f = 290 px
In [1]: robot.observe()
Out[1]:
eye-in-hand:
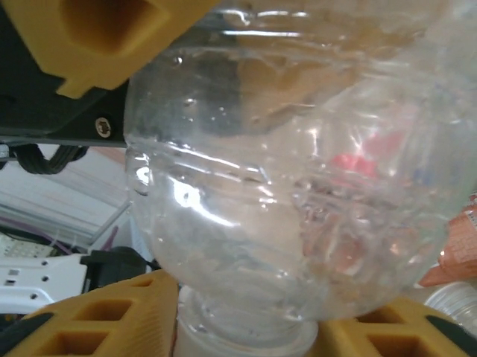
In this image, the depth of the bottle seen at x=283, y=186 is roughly 61 mm.
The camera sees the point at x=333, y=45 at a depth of 66 mm.
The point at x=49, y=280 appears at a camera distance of 311 mm.
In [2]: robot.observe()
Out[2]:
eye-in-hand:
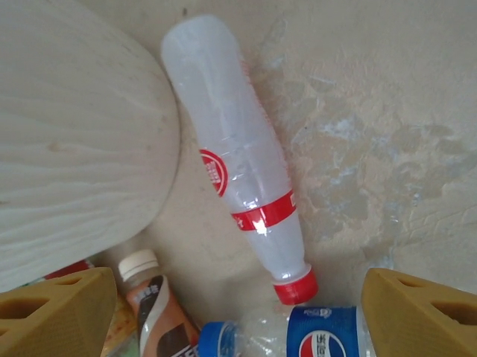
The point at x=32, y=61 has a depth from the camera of 135 mm.
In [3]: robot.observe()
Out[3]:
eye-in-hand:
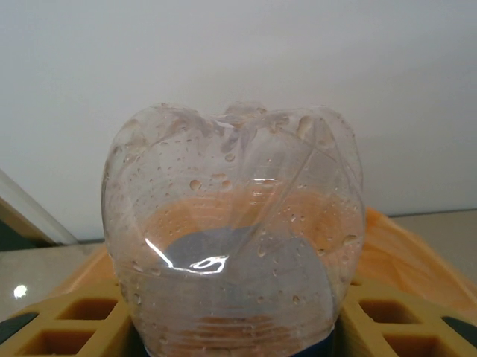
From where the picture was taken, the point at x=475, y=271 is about 428 mm away.
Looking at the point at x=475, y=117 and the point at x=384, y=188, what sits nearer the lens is the point at x=475, y=117.
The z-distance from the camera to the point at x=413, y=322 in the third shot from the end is 60 mm.
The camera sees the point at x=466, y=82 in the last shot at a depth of 350 mm.
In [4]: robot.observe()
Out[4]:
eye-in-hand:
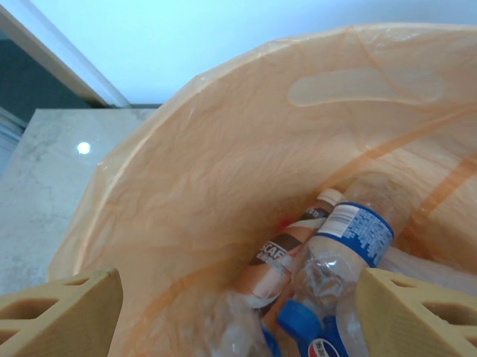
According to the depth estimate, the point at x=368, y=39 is 151 mm from the camera.
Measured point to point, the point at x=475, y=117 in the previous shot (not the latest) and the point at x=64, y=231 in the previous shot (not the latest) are 791 mm apart.
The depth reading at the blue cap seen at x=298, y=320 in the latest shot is 211 mm.
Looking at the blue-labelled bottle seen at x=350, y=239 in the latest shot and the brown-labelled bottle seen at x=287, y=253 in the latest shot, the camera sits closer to the blue-labelled bottle.
